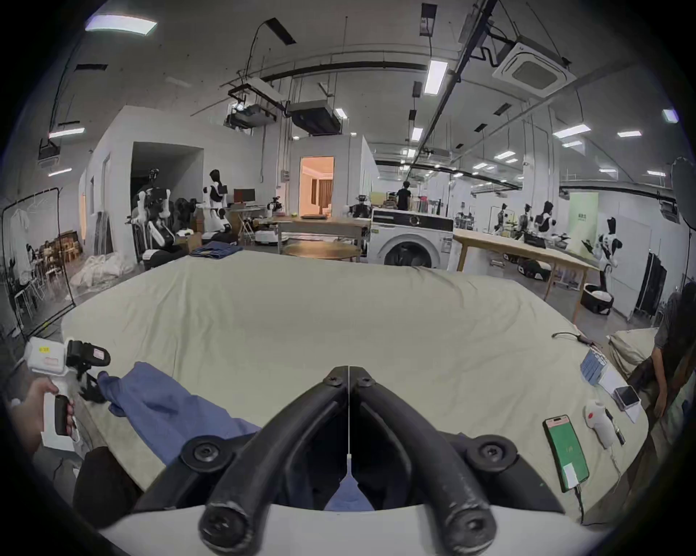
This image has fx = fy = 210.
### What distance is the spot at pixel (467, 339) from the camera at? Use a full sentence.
From where the picture was taken, the spot at pixel (467, 339) is about 0.46 m away.

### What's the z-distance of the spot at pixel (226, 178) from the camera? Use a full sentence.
The image puts the spot at pixel (226, 178) at a depth of 4.49 m.

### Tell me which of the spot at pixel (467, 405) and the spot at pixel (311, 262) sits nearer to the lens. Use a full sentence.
The nearer to the camera, of the spot at pixel (467, 405) and the spot at pixel (311, 262), is the spot at pixel (467, 405).

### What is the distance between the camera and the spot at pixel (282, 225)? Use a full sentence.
In this image, the depth of the spot at pixel (282, 225) is roughly 1.69 m.

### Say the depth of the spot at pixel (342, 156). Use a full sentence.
As far as I can tell, the spot at pixel (342, 156) is 5.71 m from the camera.

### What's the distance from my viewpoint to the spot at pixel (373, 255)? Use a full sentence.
The spot at pixel (373, 255) sits 1.48 m from the camera.

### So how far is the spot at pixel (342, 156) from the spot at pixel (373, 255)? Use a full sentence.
Going straight from the spot at pixel (342, 156) to the spot at pixel (373, 255) covers 5.58 m.

